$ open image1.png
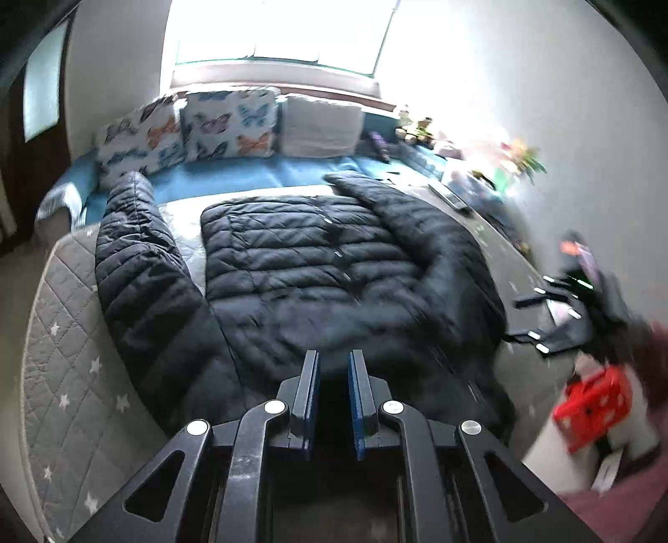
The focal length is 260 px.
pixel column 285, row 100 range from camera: 1.39 metres
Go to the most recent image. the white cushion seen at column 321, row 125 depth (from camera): 1.57 metres
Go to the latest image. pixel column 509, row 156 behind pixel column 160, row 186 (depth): 0.20 metres
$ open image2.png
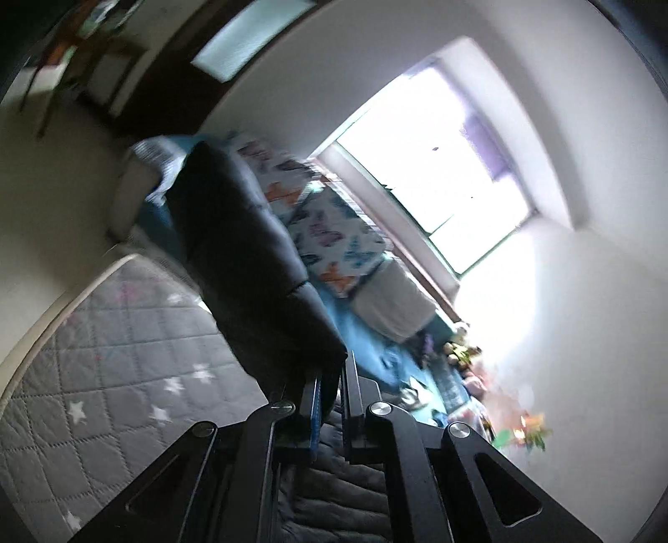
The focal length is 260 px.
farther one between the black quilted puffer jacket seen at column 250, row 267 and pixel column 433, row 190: pixel column 433, row 190
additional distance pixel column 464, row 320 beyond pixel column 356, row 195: 0.35 metres
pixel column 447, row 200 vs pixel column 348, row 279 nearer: pixel column 348, row 279
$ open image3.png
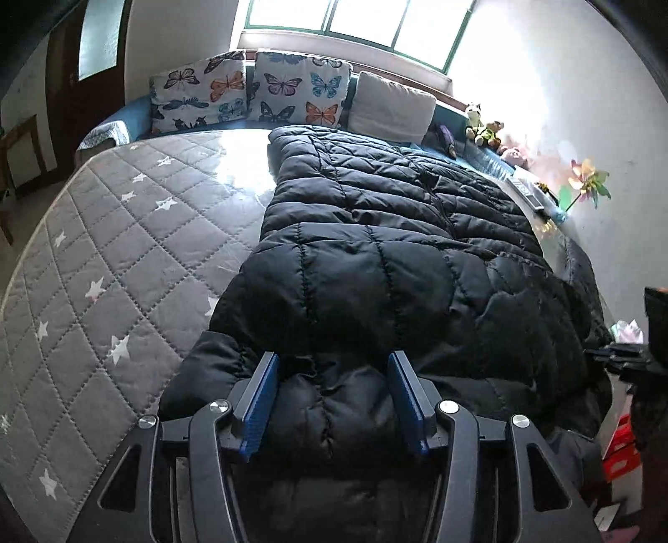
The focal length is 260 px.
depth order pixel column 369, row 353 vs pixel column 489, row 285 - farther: pixel column 489, row 285
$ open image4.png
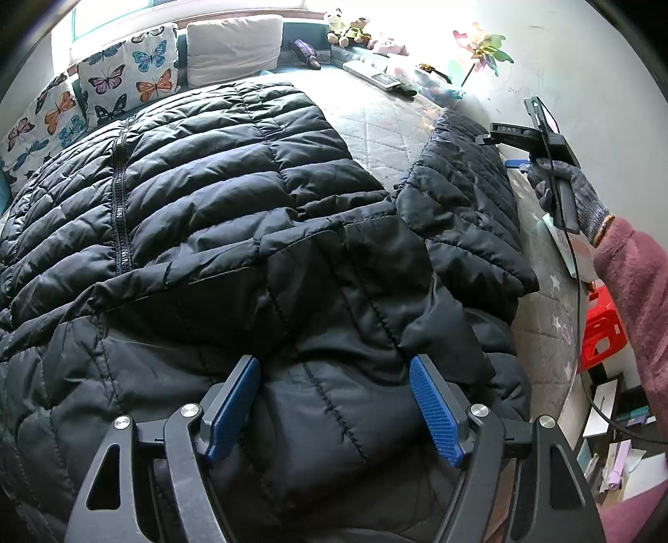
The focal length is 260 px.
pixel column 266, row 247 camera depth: 0.12 metres
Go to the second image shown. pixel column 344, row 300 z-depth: 1.68 metres
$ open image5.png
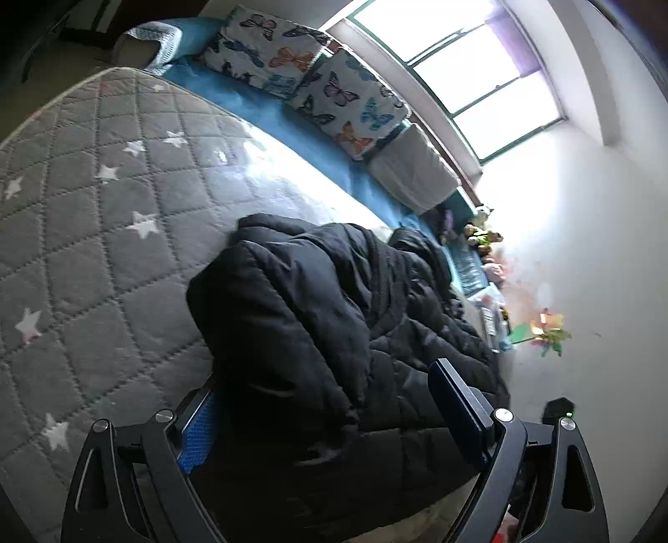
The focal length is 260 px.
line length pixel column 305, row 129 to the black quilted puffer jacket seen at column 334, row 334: 1.35 metres
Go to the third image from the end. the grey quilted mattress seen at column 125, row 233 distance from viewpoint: 0.18 metres
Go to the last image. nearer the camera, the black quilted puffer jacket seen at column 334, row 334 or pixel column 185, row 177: the black quilted puffer jacket seen at column 334, row 334
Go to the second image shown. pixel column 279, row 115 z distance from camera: 1.38 metres
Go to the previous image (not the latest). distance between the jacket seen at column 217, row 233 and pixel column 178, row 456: 0.12 metres
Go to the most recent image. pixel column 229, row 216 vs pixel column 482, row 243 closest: pixel column 229, row 216
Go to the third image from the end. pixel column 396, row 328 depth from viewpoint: 0.12 metres
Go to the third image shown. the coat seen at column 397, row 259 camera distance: 0.14 metres
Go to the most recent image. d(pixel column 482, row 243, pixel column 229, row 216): 2.20 metres
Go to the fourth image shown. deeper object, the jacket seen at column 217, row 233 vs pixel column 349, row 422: the jacket seen at column 217, row 233
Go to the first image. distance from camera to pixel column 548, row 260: 1.22 metres
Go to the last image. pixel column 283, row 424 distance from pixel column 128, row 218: 0.20 metres
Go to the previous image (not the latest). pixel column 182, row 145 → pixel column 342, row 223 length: 0.17 metres
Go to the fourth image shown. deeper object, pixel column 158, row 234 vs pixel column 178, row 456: pixel column 158, row 234
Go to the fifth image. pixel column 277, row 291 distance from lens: 0.10 metres
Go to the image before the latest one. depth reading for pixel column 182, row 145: 0.17 metres
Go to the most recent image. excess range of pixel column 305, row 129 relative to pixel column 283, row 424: 1.04 metres
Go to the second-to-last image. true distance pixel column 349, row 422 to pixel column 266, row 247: 0.09 metres
